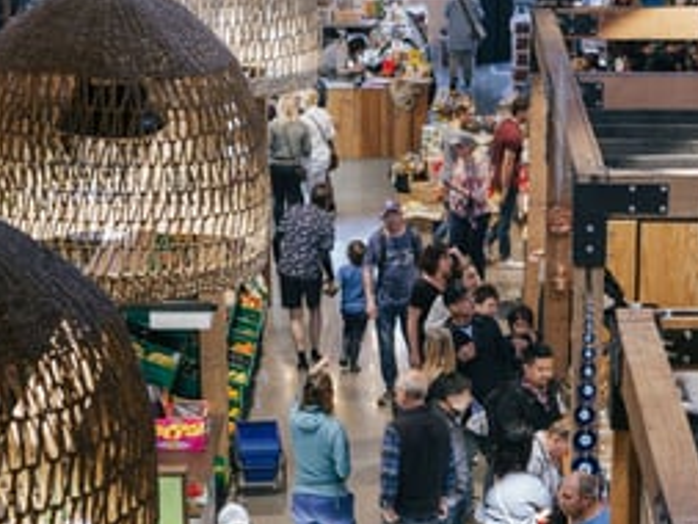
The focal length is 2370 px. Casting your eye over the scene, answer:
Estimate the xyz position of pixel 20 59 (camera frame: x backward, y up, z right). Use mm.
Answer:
(-4913, 413, -670)

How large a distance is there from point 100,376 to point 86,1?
2.12m

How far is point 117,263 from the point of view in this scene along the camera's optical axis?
498cm

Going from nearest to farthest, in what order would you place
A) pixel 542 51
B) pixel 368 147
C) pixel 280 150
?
1. pixel 542 51
2. pixel 280 150
3. pixel 368 147

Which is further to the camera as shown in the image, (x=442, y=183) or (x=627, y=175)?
(x=442, y=183)

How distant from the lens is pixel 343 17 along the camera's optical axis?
22.7m

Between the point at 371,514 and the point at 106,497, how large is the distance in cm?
907

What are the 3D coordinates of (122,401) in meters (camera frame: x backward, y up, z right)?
(-3.09, -0.18, -0.29)

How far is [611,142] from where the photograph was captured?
1158 centimetres

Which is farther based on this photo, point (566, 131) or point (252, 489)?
point (252, 489)

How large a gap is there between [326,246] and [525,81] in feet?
22.5

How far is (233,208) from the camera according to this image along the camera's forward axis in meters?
4.89

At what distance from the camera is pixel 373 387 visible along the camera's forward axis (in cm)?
1414

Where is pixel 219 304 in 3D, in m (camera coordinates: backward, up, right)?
(-9.62, -0.17, -0.52)

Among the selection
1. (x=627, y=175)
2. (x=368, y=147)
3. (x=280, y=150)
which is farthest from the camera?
(x=368, y=147)

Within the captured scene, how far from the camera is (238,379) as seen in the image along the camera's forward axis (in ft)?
41.3

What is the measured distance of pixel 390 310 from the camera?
13.8 m

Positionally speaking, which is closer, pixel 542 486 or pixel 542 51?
pixel 542 486

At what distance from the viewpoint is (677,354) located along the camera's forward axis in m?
7.35

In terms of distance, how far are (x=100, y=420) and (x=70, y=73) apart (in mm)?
1939

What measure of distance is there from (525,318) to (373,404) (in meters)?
1.73

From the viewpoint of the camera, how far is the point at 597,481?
9457 millimetres

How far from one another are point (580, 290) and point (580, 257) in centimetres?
231
